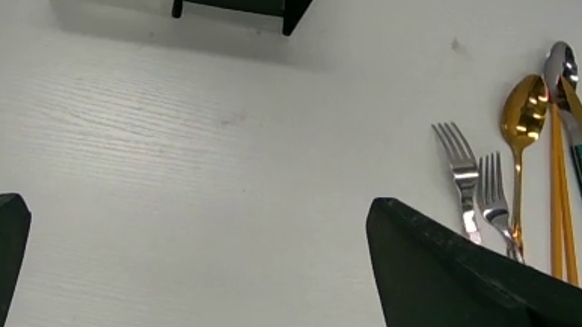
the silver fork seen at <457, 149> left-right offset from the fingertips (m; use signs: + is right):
0.22
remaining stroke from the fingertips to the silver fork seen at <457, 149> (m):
0.25
